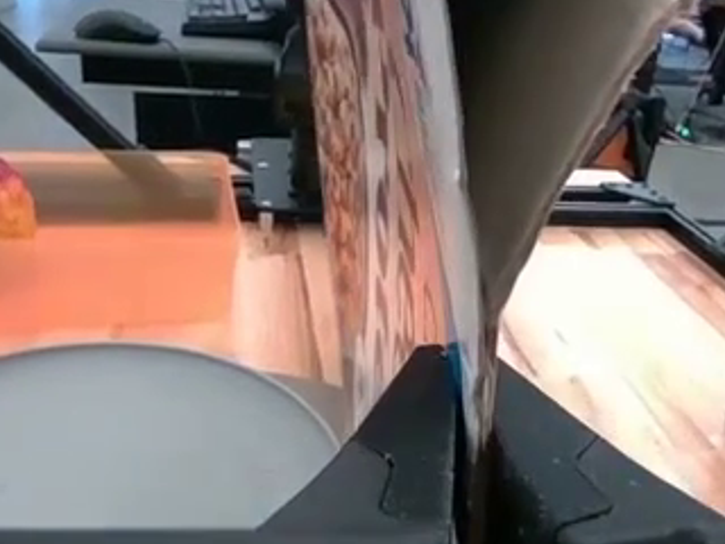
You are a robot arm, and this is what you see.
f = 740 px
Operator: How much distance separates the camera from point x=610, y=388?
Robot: About 48.9 centimetres from the camera.
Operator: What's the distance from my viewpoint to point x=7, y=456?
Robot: The camera is 37.2 centimetres from point x=7, y=456.
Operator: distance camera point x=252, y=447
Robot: Estimated at 39.5 centimetres.
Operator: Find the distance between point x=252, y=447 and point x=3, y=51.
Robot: I get 40.4 centimetres.
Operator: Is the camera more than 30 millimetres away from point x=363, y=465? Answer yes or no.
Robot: yes
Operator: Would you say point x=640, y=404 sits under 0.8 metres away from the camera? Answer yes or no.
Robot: yes
